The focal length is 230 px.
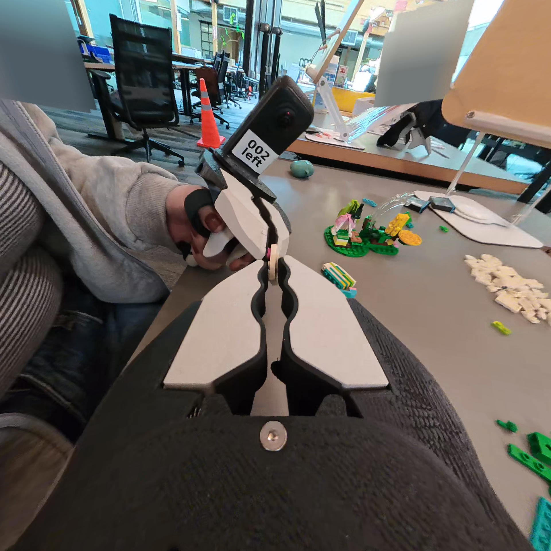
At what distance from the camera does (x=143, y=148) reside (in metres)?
2.63

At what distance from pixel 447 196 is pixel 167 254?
1.33 m

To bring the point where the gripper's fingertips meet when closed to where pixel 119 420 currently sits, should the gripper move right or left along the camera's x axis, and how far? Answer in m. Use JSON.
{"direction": "left", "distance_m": 0.037}

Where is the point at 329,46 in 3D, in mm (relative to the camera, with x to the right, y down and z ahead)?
(116, -487, 492)

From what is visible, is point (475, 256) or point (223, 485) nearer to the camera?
point (223, 485)

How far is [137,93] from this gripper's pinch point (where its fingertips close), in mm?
2521

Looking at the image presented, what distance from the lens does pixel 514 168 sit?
2657 millimetres

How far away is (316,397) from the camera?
0.07 m

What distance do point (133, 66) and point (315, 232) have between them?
2352mm

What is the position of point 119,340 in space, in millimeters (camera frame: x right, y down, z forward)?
(-203, 85, 302)

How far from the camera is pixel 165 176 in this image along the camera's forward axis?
265 millimetres

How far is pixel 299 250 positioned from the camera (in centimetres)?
31.6

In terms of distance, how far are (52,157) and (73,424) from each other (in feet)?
0.80

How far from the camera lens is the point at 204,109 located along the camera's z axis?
2767 millimetres

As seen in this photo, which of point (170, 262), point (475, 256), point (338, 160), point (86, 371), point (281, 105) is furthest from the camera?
point (170, 262)

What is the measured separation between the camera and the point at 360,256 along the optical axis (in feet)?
1.07

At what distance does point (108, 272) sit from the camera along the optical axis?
27.6 cm

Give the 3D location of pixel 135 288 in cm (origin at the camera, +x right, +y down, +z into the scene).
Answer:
(-19.9, 1.8, 32.7)

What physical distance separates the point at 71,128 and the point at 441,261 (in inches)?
160.68

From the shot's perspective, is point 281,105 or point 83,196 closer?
point 281,105

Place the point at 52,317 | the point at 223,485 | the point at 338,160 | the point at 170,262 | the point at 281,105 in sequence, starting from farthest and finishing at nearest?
1. the point at 170,262
2. the point at 338,160
3. the point at 52,317
4. the point at 281,105
5. the point at 223,485

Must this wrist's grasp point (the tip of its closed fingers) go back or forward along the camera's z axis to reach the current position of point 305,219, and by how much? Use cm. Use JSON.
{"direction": "forward", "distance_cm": 24.1}

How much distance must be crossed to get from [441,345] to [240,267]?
0.691ft

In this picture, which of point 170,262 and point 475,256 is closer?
point 475,256

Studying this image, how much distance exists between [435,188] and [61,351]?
81.8cm

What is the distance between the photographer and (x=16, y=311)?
7.26 inches

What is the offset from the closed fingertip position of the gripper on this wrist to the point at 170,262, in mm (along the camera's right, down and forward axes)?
(-599, -66, 1176)
